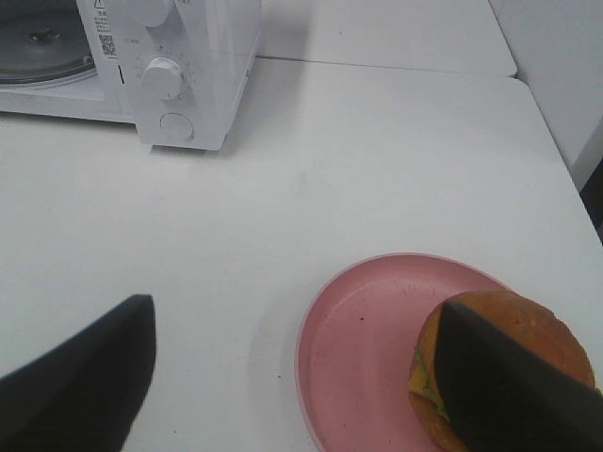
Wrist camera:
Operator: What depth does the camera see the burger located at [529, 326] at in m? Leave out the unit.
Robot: 0.28
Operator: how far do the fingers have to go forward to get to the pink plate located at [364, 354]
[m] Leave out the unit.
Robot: 0.21
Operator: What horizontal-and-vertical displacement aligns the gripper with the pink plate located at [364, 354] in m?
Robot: right by 0.05 / down by 0.17
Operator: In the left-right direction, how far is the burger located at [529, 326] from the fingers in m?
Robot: right by 0.14
